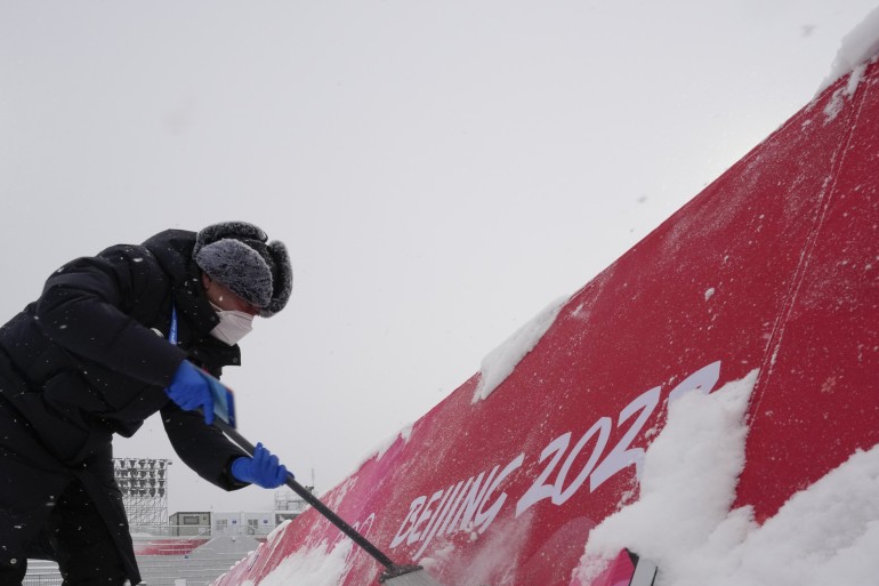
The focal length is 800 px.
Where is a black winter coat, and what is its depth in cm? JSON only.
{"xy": [70, 402], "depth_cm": 212.2}
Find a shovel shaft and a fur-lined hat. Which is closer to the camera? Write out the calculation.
Shovel shaft: at (314, 500), depth ≈ 273.4 cm
Fur-lined hat: at (246, 263), depth ≈ 228.1 cm
Compare the depths: 228.1 < 273.4
Closer: fur-lined hat
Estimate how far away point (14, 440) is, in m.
2.106
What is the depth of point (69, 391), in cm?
211.6
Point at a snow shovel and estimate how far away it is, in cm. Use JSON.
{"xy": [394, 576], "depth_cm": 222.2}
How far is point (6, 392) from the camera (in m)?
2.126
